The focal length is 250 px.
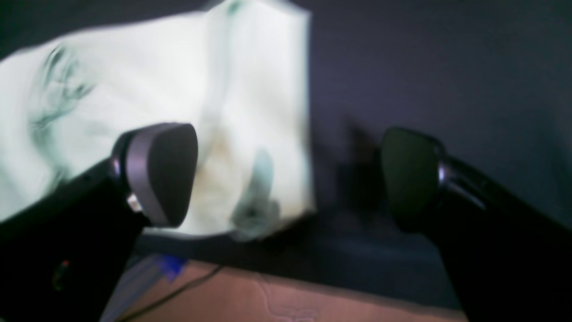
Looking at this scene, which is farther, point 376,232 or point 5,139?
point 5,139

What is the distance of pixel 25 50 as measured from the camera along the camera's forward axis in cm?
25.2

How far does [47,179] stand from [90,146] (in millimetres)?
82

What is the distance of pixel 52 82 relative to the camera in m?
0.250

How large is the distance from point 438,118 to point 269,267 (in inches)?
7.77

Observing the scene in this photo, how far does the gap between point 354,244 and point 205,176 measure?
15.1cm

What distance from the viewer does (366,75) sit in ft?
0.611

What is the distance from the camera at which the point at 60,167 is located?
0.273 m

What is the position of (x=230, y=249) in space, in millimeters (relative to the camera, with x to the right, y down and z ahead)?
(-57, 89, 247)

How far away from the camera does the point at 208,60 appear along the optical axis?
0.692ft

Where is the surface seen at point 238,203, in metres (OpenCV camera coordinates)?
(-0.046, 0.040, 0.234)

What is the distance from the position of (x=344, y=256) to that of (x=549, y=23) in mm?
223

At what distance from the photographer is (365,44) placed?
0.183m

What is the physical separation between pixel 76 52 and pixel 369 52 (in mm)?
275

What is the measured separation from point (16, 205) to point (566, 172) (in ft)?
1.824

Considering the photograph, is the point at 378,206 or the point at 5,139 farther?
the point at 5,139

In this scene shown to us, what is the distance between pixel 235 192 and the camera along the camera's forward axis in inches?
9.12

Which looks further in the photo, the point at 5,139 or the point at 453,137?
the point at 5,139

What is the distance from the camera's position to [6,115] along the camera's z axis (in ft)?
0.896

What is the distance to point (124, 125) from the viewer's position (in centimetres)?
24.3

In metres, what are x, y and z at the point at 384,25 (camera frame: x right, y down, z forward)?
(0.071, -0.099, 0.177)
